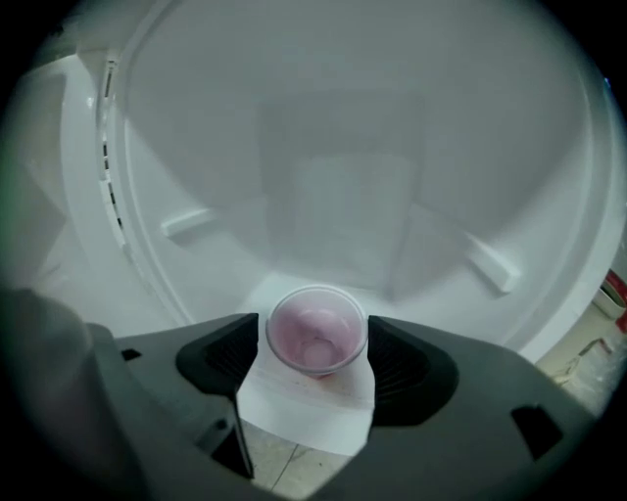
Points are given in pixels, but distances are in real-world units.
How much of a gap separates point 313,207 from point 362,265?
9.7 centimetres

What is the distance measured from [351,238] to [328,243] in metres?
0.029

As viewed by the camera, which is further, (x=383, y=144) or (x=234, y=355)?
(x=383, y=144)

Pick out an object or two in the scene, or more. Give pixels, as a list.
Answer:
- white ledge (304, 406)
- small clear cup (315, 333)

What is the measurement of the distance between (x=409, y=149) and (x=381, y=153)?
1.07 inches

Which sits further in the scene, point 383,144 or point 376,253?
point 376,253

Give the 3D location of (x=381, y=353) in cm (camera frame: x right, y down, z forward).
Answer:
(3.6, 5.7, 6.3)

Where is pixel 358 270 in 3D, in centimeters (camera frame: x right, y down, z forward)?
(5.9, 3.3, 19.1)

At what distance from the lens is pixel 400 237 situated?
0.496 feet

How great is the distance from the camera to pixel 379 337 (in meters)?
0.067

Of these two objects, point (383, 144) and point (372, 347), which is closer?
point (372, 347)

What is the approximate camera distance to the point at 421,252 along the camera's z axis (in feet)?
0.466

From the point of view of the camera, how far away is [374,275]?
0.186 metres

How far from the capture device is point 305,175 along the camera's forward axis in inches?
6.32

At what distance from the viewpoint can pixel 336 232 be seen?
0.581 feet

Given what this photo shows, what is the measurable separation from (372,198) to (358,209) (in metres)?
0.020

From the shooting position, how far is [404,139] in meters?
0.110

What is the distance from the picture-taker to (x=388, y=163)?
126mm
